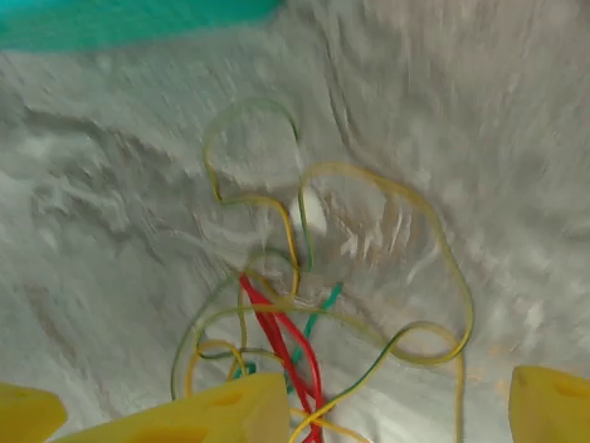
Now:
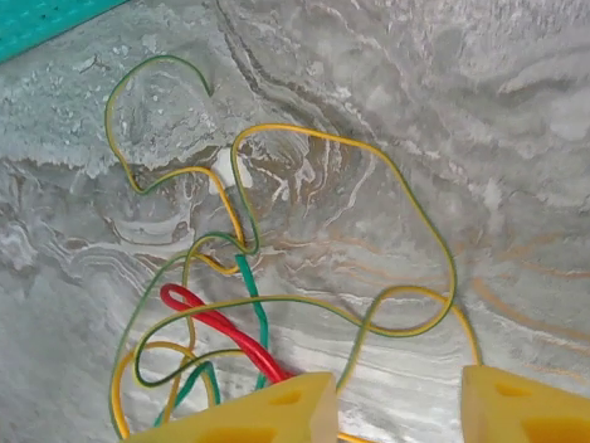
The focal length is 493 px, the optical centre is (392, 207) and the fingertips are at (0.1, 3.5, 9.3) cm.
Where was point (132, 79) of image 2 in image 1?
[239, 106]
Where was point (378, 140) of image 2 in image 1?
[446, 229]
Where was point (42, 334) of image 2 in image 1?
[124, 293]
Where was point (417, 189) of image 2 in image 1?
[470, 286]
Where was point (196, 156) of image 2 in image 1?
[283, 190]
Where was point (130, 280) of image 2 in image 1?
[204, 274]
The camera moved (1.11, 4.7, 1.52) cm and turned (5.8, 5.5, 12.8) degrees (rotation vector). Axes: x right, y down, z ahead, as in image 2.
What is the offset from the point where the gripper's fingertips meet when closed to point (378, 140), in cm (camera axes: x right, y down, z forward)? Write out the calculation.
Same point in image 1: (446, 229)
Lens distortion: small
Corrected for the turn = (446, 229) rotated by (-5.8, -5.5, -12.8) degrees = (408, 271)
Shift in y = 271 - 140 = 131 px
Pixels from centre = 271 - 207 = 64 px
Depth = (focal length * move down - pixels from centre * move ahead) / shift = (493 * 4.7 - 64 * 1.52) / 131 = (2317.1 - 97.28) / 131 = 2219.82 / 131 = 16.9 cm
Right of the camera = (x - centre x) * depth / focal length = (378 - 392) * 16.9 / 493 = -0.5 cm
Down from the camera = (y - centre y) * depth / focal length = (140 - 207) * 16.9 / 493 = -2.3 cm
Offset = (right, down, depth) - fingertips = (-0.5, -2.3, 16.9) - (0.1, 3.5, 9.3) = (-0.6, -5.8, 7.6) cm
Between the fingers? no
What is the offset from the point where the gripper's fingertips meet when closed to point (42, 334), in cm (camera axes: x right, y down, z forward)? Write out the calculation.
Same point in image 1: (124, 293)
Lens distortion: small
Corrected for the turn = (124, 293) rotated by (-5.8, -5.5, -12.8) degrees = (85, 421)
Shift in y = 421 - 334 = 87 px
Pixels from centre = 421 - 207 = 214 px
Depth = (focal length * move down - pixels from centre * move ahead) / shift = (493 * 4.7 - 214 * 1.52) / 87 = (2317.1 - 325.28) / 87 = 1991.82 / 87 = 22.9 cm
Right of the camera: about -16.5 cm
Down from the camera: about 6.0 cm
Offset = (right, down, depth) - fingertips = (-16.5, 6.0, 22.9) - (0.1, 3.5, 9.3) = (-16.6, 2.5, 13.6) cm
Between the fingers? no
